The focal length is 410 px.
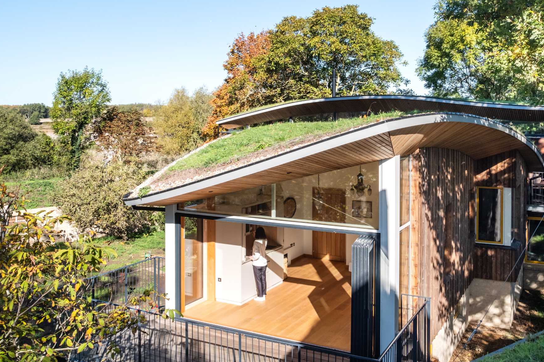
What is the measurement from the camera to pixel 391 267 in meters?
6.53

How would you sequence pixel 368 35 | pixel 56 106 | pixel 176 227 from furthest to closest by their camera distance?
pixel 56 106 > pixel 368 35 > pixel 176 227

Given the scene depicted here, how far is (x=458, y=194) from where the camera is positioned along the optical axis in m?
10.3

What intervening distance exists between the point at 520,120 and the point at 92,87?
29256 mm

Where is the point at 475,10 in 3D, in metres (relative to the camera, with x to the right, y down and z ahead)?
(13.88, -11.70, 28.55)

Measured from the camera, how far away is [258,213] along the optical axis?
7.80m

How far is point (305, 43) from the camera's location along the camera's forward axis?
25812 millimetres

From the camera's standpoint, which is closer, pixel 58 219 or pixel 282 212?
pixel 58 219

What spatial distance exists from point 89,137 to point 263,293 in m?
26.4

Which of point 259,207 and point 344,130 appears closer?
point 344,130

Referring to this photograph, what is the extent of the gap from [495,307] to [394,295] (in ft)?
23.5

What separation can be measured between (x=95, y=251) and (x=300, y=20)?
2536 cm

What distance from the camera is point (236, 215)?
8.08 m

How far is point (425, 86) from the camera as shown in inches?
1240

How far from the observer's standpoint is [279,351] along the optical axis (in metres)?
7.22

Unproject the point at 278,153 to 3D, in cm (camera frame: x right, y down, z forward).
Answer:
(9, -42, 628)

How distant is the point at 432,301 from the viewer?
8.17 meters

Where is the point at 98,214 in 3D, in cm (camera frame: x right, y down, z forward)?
(-742, 145, 1759)

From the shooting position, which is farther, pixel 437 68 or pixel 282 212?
pixel 437 68

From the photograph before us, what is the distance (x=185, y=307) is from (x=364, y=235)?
14.9 ft

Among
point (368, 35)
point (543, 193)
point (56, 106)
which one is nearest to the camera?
point (543, 193)

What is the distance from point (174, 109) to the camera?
4271 cm

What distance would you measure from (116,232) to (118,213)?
3.83 feet
